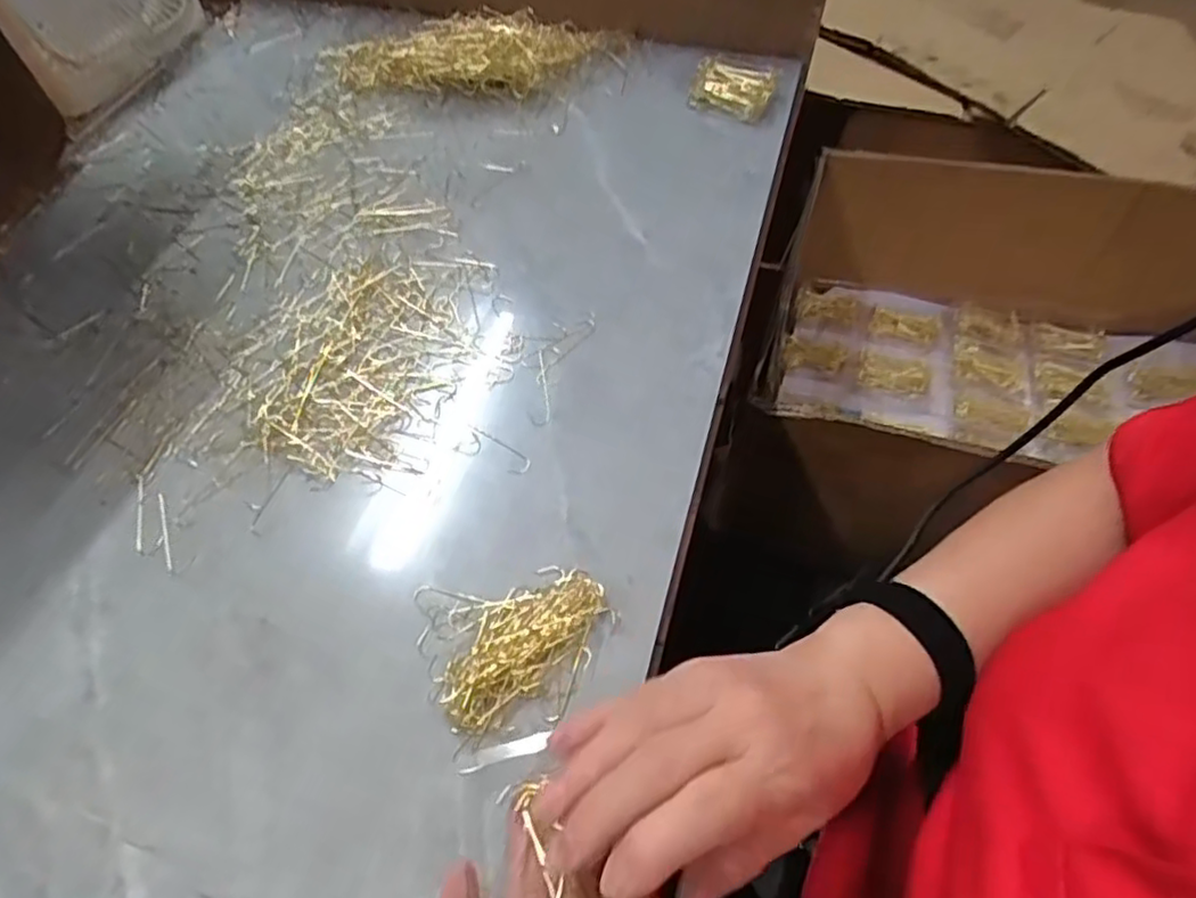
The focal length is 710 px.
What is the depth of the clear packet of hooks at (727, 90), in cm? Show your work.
Opposite edges: (694, 76), (771, 100)
Actual span ~ 6.8 cm
Span in the image = sqrt((771 - 694)**2 + (100 - 76)**2) = 81 px
Distance = focal length * actual span / span in the image = 710 * 6.8 / 81 = 59.6 cm
